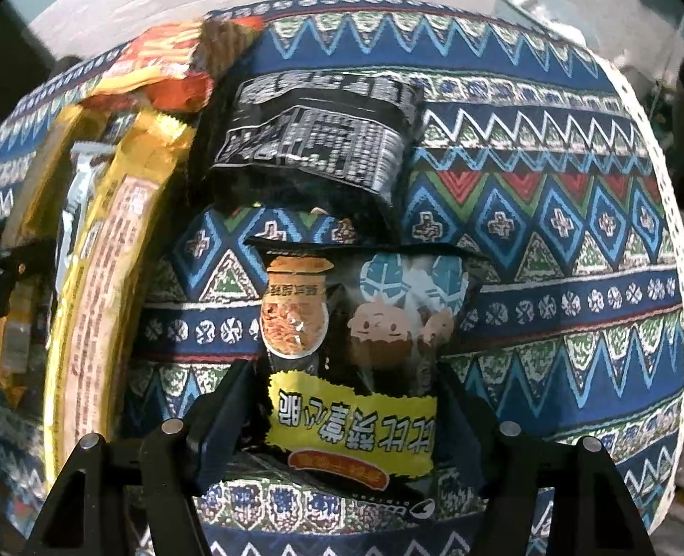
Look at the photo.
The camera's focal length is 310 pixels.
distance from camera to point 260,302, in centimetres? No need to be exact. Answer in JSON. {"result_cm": 13}
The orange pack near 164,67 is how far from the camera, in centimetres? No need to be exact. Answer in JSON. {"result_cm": 10}
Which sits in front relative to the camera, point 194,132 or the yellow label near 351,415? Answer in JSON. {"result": "yellow label near 351,415"}
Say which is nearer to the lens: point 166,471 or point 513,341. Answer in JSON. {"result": "point 166,471"}
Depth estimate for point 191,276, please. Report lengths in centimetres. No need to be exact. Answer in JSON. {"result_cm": 13}
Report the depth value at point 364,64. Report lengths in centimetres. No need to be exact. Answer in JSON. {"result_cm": 15}
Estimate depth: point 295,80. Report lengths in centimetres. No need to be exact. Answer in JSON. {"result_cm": 11}
